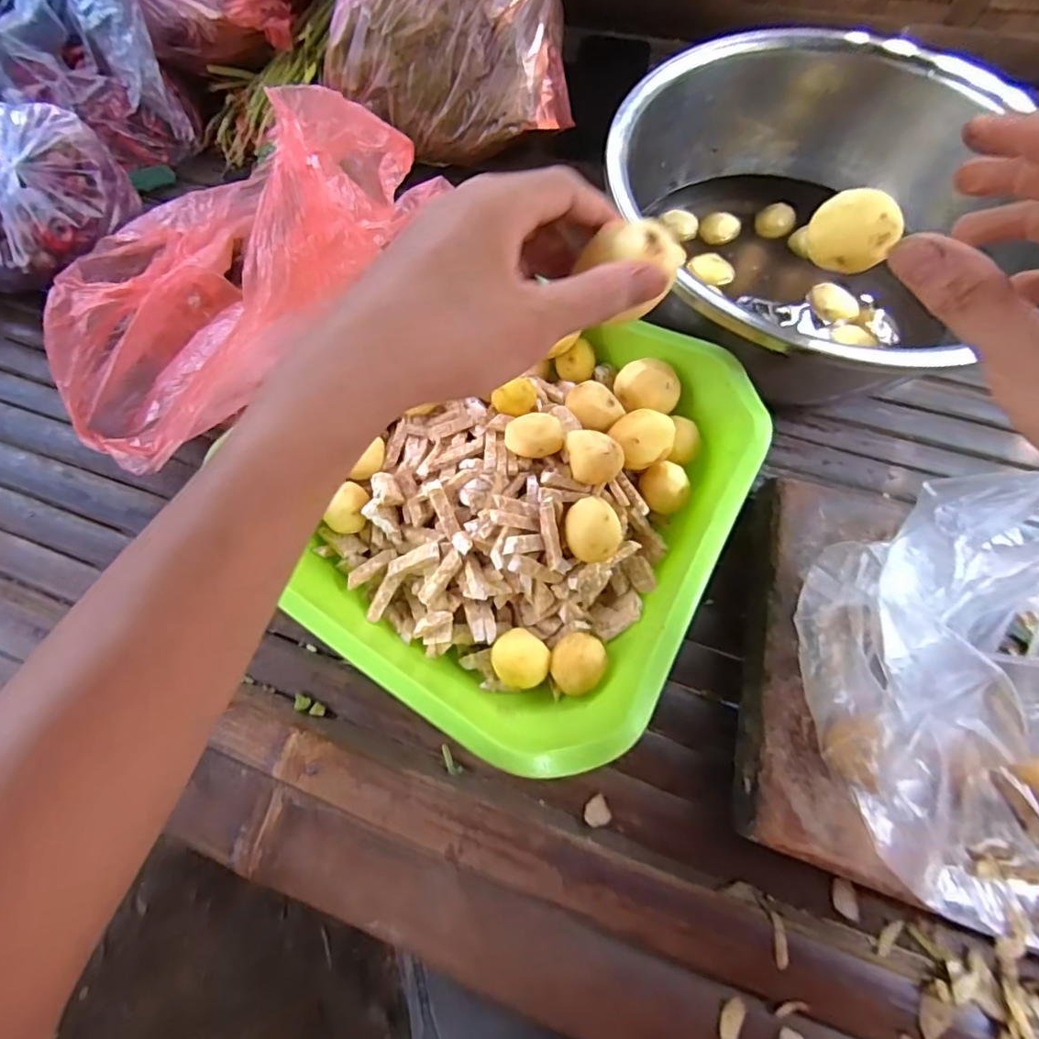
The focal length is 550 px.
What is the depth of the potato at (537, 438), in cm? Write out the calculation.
Endpoints: (504, 436), (564, 436)
Real size ~ 3.7 cm
Apparent size = 564 - 504 = 60 px
Distance = focal length * real size / apparent size = 550 * 3.7 / 60 = 33.9 cm
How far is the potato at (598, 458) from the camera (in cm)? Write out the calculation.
Endpoints: (567, 458), (624, 458)
Real size ~ 3.3 cm
Apparent size = 624 - 567 = 57 px
Distance = focal length * real size / apparent size = 550 * 3.3 / 57 = 31.8 cm
